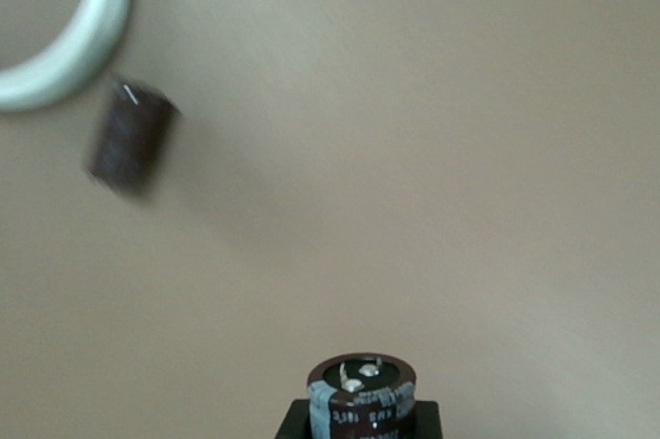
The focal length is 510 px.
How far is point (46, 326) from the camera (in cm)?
32.9
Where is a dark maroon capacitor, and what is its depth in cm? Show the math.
Pixel: (138, 118)
Edges: (116, 189), (147, 87)
Size in the image = √((147 - 116)² + (189 - 87)²) = 107 px
Actual size ≈ 6.4 cm
Distance from the camera = focal length × actual size / size in the image = 510 × 6.4 / 107 = 30.5 cm
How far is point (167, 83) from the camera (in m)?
0.315
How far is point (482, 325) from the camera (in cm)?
33.8
